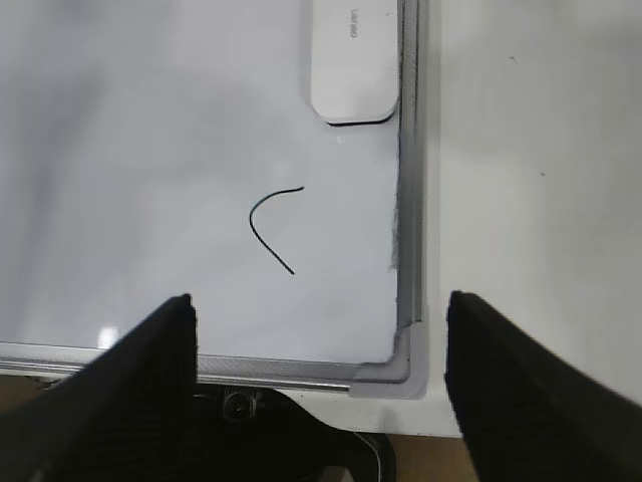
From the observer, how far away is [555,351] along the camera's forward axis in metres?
0.320

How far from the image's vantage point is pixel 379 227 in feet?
1.120

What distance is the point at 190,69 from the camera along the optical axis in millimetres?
401

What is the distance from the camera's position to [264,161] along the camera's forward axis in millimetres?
370

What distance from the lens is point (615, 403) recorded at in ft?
0.242

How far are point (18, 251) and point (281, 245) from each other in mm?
207

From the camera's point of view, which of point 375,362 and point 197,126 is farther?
point 197,126

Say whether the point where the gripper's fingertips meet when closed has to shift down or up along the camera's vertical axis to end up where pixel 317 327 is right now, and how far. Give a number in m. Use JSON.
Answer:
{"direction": "down", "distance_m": 0.045}

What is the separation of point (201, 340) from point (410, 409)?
14.9cm

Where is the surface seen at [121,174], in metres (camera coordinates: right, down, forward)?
(-0.157, -0.038, 0.386)

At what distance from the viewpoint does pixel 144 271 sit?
0.362m

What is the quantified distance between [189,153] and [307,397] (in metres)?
0.201

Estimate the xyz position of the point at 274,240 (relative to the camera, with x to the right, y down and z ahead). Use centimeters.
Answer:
(-3.5, 1.3, 35.2)

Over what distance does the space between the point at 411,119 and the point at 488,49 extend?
0.275ft

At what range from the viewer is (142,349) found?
0.299 ft

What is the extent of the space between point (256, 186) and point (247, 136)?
0.138 feet

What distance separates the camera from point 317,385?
0.320m

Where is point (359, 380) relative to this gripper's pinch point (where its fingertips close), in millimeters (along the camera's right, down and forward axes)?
(24, 75, 194)

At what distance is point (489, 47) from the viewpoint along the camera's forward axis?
375 mm

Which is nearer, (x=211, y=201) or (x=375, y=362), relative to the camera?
(x=375, y=362)

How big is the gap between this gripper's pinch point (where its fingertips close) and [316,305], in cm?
21.6

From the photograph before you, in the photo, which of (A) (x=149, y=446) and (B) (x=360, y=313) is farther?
(B) (x=360, y=313)

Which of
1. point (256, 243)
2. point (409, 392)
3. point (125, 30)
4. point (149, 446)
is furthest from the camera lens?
point (125, 30)

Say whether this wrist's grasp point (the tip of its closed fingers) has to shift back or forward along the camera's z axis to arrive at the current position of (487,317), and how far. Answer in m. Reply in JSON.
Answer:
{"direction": "back", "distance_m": 0.019}

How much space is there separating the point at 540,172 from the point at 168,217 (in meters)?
0.271

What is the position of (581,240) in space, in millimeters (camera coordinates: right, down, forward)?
(173, 12, 333)

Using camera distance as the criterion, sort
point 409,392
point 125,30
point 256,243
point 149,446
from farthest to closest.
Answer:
point 125,30 > point 256,243 > point 409,392 > point 149,446
